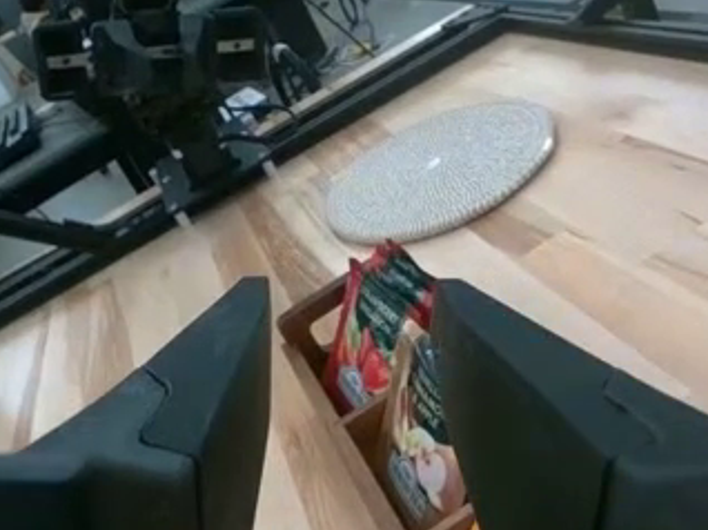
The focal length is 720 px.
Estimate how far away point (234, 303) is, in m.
0.096
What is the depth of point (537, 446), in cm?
7.1
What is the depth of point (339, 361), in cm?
36.9
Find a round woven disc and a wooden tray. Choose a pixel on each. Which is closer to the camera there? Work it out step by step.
Round woven disc: pixel (455, 163), depth ≈ 57.8 cm
Wooden tray: pixel (303, 350), depth ≈ 38.2 cm
Depths: 38.2 < 57.8
Closer to the camera: wooden tray
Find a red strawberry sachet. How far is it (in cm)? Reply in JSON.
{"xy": [386, 286], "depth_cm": 36.0}
